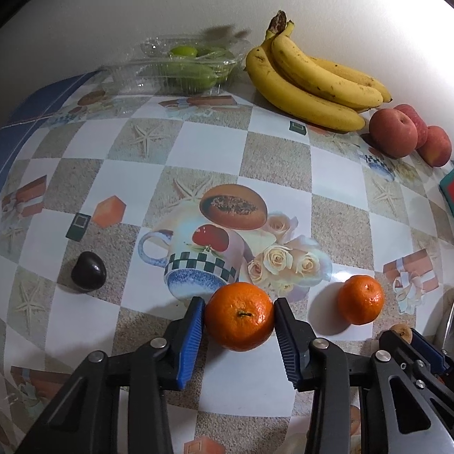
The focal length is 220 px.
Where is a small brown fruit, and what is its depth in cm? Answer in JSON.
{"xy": [402, 330], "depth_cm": 12.7}
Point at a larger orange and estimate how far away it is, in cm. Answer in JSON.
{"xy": [239, 311], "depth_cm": 10.4}
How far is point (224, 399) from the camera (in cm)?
11.8
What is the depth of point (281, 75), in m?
0.19
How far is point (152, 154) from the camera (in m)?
0.17
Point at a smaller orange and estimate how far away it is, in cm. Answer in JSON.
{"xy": [359, 295], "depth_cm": 12.4}
